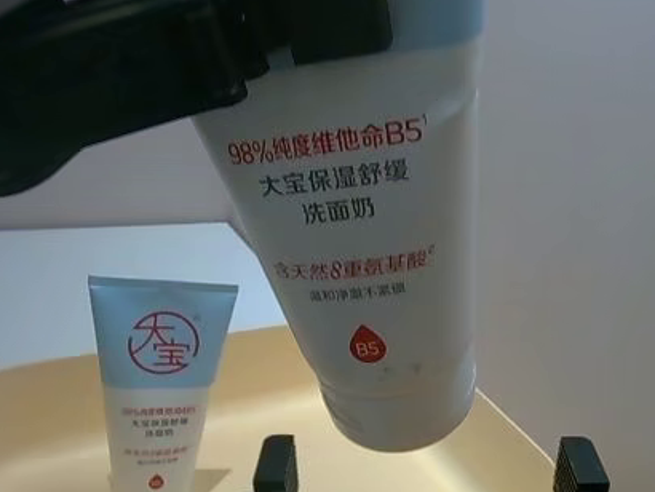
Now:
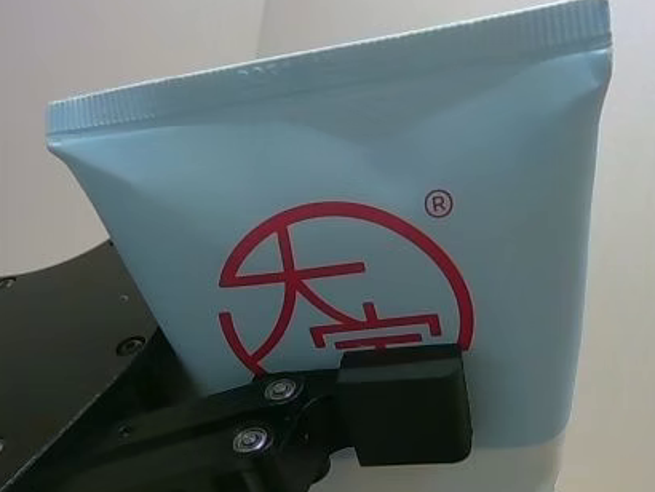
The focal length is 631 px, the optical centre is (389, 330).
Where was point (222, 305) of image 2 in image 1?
out of view
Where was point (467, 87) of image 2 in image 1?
out of view
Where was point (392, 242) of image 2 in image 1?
out of view
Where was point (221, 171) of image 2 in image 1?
out of view
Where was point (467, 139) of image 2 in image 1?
out of view
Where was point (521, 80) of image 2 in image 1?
out of view
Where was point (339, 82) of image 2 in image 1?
out of view
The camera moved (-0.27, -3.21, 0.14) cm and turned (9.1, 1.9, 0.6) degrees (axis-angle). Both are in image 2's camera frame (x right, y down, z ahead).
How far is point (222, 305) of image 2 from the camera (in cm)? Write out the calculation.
Match in image 1: out of view, so can't triangulate
Depth ≈ 9.2 cm
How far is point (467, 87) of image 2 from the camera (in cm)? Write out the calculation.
Match in image 1: out of view, so can't triangulate
Depth ≈ 7.5 cm
